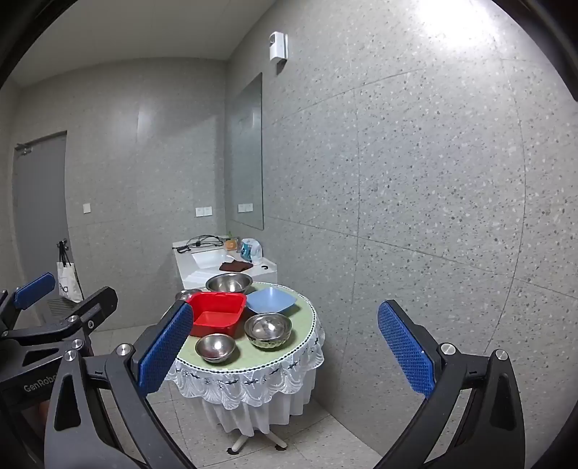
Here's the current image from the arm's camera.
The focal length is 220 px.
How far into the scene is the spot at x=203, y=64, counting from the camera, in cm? Depth: 177.7 centimetres.
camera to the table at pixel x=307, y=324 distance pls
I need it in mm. 729 millimetres or so.
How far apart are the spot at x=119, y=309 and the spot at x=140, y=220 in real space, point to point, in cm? ~99.7 centimetres
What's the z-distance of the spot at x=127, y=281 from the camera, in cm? Depth: 184.9 centimetres.
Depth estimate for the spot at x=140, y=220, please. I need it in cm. 184.1 centimetres or so.
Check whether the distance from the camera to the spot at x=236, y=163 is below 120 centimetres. no
